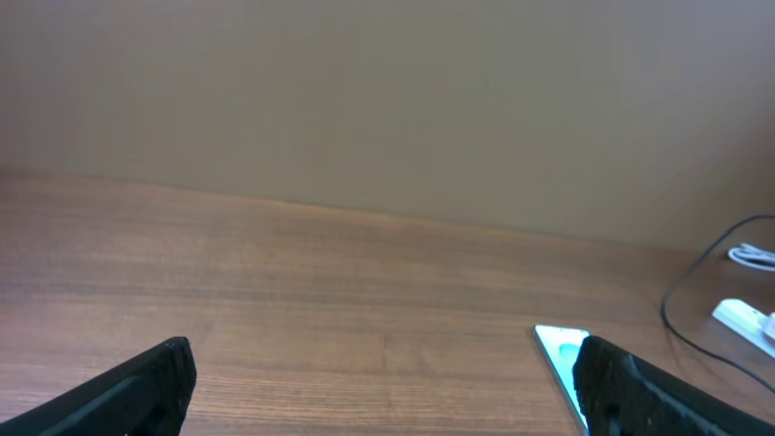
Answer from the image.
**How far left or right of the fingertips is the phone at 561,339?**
7.5 inches right

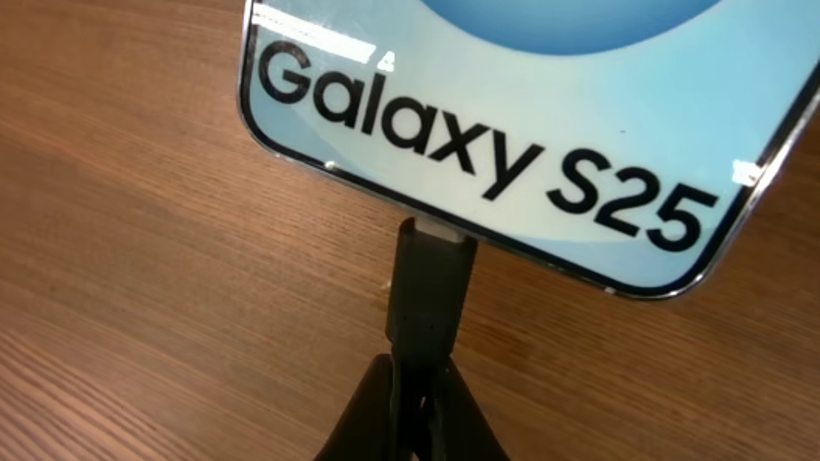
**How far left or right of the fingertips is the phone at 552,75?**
0.7 inches right

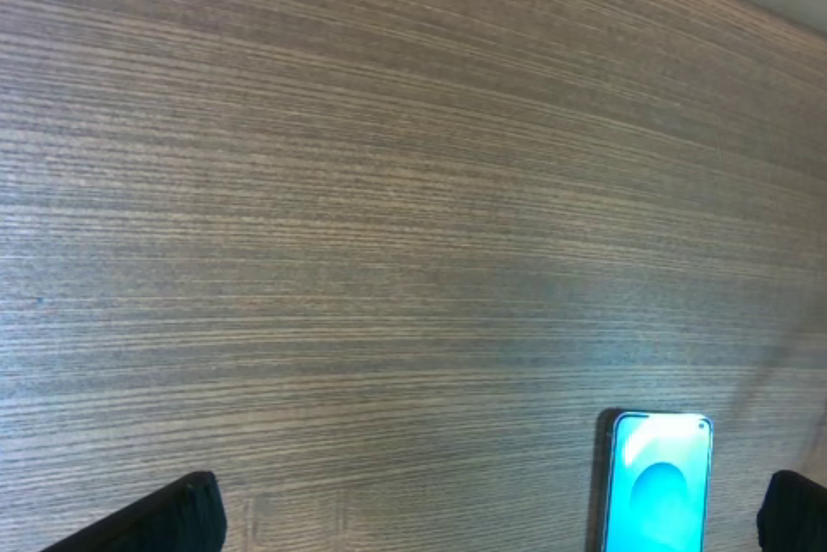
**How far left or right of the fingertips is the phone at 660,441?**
3.6 inches right

